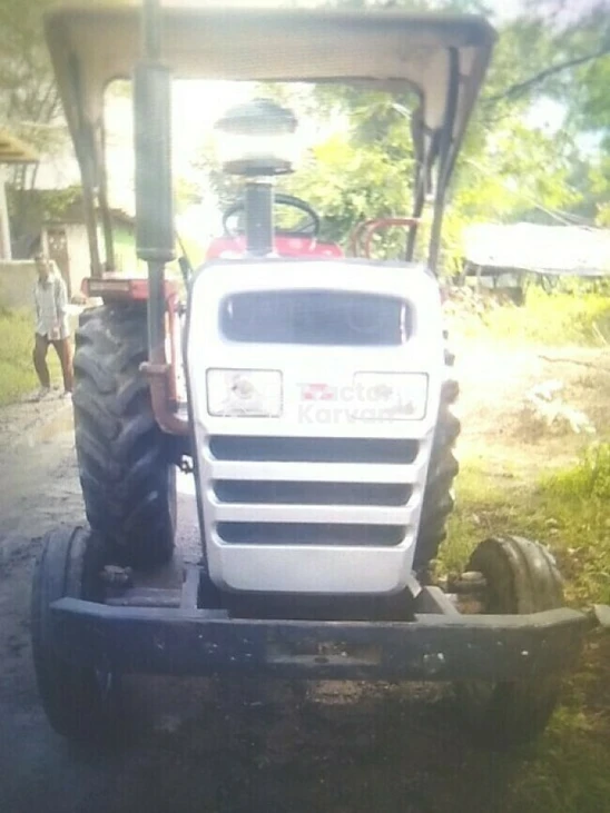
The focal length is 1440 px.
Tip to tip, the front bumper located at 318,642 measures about 1.66 metres.
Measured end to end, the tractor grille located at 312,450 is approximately 0.67 metres.
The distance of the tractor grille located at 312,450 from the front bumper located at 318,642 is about 0.61 metres.
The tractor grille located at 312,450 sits 4.64 metres from the camera.
